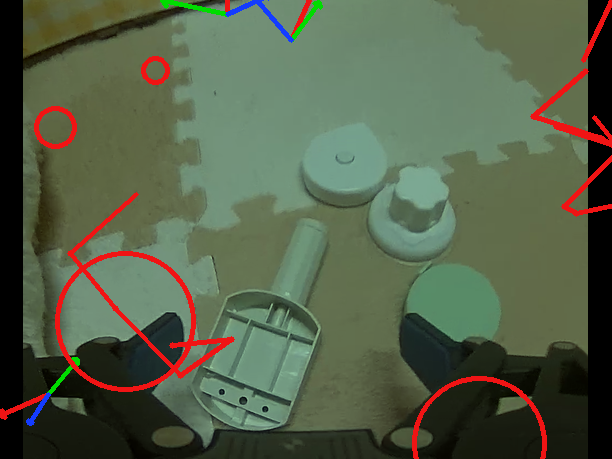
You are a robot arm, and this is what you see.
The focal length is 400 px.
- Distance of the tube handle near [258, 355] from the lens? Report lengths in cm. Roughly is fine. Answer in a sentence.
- The z-distance from the camera to the tube handle near [258, 355] is 18 centimeters.
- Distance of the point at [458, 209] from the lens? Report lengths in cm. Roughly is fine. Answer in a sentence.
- The camera sees the point at [458, 209] at a depth of 23 centimeters.
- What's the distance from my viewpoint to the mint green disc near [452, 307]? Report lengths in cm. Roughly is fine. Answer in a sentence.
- The mint green disc near [452, 307] appears at a camera distance of 19 centimeters.
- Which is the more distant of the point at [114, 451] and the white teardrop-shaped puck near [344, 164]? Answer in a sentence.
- Of the pair the point at [114, 451] and the white teardrop-shaped puck near [344, 164], the one farther out is the white teardrop-shaped puck near [344, 164].
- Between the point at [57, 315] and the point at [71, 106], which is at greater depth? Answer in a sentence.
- As for the point at [57, 315] and the point at [71, 106], the farther away is the point at [71, 106].
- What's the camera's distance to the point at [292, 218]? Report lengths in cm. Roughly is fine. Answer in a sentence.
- Relative to the camera, the point at [292, 218] sits at a depth of 23 centimeters.
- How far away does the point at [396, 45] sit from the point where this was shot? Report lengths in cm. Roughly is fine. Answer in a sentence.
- From the lens, the point at [396, 45] is about 33 centimeters away.
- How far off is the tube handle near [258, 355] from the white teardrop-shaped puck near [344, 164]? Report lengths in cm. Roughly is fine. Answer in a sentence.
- The straight-line distance between the white teardrop-shaped puck near [344, 164] and the tube handle near [258, 355] is 12 centimeters.
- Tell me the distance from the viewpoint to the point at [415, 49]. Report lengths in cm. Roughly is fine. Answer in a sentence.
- Seen from the camera, the point at [415, 49] lies at a depth of 32 centimeters.
